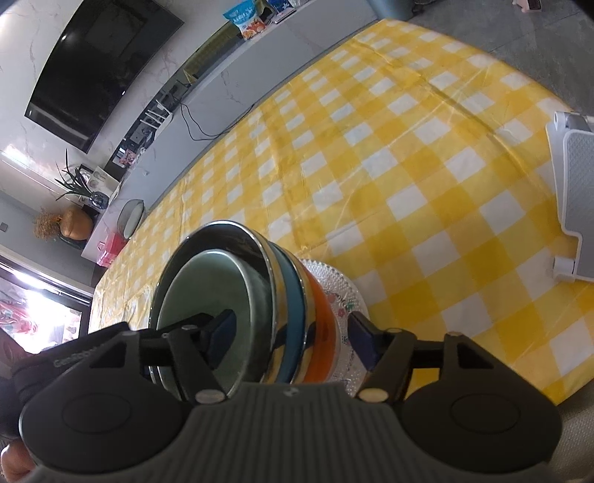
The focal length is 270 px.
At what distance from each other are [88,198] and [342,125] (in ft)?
8.304

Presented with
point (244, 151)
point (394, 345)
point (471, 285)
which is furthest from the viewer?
point (244, 151)

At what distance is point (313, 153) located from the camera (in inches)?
12.93

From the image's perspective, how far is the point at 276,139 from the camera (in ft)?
1.301

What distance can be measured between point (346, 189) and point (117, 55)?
185.8 centimetres

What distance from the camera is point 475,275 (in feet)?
0.546

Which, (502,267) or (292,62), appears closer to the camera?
(502,267)

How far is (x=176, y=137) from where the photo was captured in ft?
5.280

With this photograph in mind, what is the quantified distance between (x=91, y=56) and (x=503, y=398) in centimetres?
210.2

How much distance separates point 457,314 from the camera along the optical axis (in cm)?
16.5

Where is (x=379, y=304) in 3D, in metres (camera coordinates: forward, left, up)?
(0.207, -0.068, -0.042)

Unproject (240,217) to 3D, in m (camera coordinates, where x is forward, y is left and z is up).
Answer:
(0.372, 0.071, 0.044)

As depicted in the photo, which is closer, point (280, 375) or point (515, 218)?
point (280, 375)

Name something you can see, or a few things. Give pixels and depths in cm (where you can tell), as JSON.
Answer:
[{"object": "green bowl", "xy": [218, 293]}, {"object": "cloth", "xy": [408, 167], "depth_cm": 23.6}, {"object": "plate", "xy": [345, 297], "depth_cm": 20.8}]

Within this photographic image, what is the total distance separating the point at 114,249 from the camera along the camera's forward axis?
6.530 feet

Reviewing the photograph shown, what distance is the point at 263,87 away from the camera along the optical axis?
4.827 ft

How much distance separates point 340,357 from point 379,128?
0.237 meters

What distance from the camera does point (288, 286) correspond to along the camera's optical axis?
119mm
